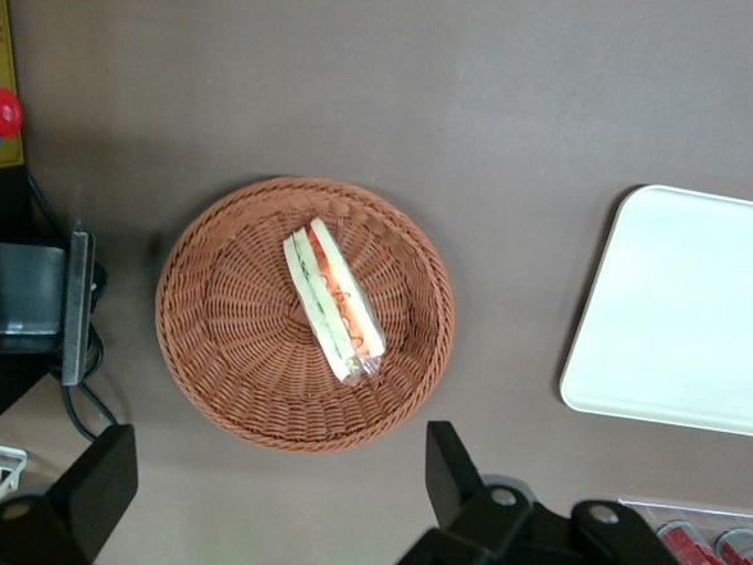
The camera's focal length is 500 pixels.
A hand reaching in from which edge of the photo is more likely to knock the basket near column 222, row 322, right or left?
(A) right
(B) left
B
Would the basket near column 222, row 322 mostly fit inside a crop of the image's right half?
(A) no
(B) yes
A
